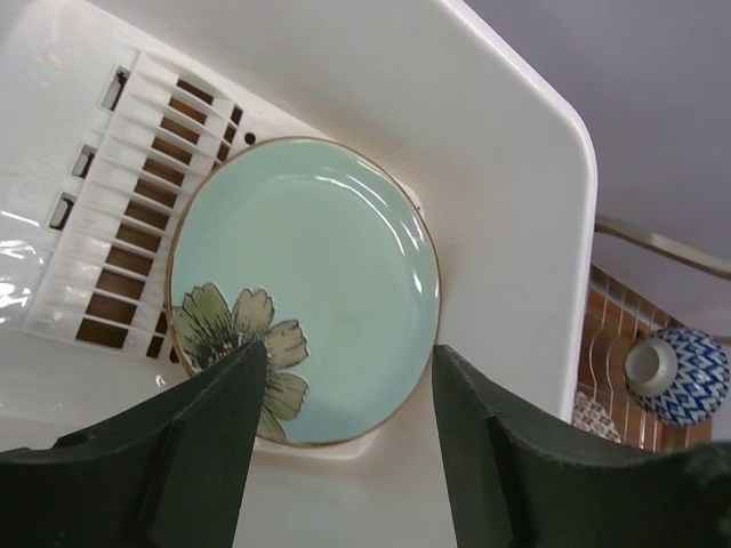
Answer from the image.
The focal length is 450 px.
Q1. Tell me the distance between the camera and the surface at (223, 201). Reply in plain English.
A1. 259 millimeters.

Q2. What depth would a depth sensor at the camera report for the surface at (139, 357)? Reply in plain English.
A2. It's about 254 millimeters away.

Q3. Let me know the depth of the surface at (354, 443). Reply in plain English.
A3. Approximately 330 millimeters.

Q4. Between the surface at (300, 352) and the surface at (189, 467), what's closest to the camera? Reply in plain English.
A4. The surface at (189, 467), I think.

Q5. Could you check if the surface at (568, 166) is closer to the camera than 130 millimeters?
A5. no

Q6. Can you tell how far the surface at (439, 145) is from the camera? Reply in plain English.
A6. It's about 327 millimeters away.

